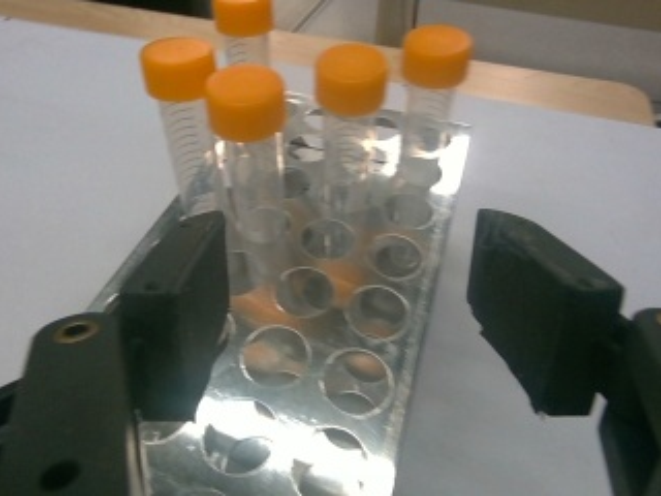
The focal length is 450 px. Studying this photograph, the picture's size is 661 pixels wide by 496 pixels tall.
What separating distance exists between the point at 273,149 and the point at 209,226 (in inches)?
1.45

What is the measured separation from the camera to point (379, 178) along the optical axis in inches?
7.02

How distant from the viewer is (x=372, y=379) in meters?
0.124

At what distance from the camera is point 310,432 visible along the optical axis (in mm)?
114

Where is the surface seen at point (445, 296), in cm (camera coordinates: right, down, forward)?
(5.8, 2.5, 23.1)

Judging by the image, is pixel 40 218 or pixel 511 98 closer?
pixel 40 218

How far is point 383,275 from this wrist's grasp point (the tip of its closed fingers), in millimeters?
36

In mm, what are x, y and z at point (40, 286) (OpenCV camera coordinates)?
(-151, 20, 226)

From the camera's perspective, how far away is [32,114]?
1.072 feet

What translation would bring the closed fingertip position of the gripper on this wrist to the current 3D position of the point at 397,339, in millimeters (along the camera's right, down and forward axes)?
(14, 18, 19)

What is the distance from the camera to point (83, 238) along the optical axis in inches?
9.77

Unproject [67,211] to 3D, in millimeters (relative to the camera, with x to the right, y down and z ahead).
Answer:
(-158, -22, 262)

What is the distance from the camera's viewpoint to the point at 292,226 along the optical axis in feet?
0.530

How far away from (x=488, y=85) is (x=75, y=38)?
382mm

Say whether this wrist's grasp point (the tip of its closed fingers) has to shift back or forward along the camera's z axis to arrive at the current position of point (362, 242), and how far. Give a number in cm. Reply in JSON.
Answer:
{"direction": "forward", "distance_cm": 4.4}

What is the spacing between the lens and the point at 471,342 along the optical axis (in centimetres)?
21.5

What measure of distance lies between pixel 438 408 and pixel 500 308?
116 mm

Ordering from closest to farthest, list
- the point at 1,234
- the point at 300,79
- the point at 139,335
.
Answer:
the point at 139,335, the point at 1,234, the point at 300,79

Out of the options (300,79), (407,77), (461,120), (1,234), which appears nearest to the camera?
(407,77)

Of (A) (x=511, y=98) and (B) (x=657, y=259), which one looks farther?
(A) (x=511, y=98)

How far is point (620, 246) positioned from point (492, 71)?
0.230 meters

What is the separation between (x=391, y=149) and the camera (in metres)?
0.188

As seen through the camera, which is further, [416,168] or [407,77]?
[416,168]

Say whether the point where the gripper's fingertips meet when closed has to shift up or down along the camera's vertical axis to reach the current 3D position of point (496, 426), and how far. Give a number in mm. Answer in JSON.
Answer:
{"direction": "down", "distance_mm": 66}

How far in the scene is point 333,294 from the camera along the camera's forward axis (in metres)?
0.143

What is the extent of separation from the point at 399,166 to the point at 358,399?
0.093m
